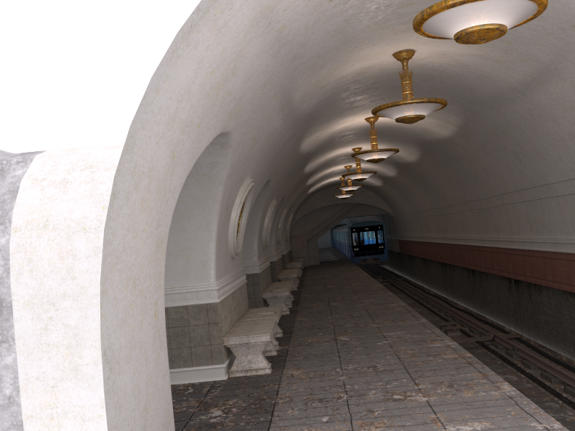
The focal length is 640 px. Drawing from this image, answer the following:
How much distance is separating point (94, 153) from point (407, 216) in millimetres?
23198

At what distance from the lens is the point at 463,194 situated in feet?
55.7

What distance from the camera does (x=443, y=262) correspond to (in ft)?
71.9

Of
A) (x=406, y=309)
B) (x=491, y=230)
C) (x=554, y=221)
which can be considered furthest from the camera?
(x=491, y=230)

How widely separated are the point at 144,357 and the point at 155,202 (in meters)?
1.14

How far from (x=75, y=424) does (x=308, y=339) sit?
5.52 meters

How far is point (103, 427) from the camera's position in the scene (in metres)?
5.44

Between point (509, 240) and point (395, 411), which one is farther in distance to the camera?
point (509, 240)

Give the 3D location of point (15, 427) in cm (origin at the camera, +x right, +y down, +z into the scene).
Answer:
(-228, 178, 548)

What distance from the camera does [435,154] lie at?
1621 cm

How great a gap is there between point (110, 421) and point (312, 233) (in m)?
30.5

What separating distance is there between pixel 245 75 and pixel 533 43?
376 cm

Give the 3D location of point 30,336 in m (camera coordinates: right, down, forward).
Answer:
(-2.16, 1.02, 5.49)

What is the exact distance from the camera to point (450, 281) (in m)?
21.5

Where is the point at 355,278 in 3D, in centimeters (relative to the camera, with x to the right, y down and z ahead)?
(236, 221, 2241)

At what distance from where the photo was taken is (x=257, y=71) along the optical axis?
6.09 meters

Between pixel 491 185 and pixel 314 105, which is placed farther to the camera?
pixel 491 185

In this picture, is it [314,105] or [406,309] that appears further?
[406,309]

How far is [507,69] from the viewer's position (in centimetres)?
865

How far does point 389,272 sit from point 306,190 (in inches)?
528

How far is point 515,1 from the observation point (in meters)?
4.57

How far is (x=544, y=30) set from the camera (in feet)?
23.3

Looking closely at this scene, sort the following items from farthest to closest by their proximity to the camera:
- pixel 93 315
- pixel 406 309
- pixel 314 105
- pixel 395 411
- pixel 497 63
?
pixel 406 309 → pixel 314 105 → pixel 497 63 → pixel 395 411 → pixel 93 315
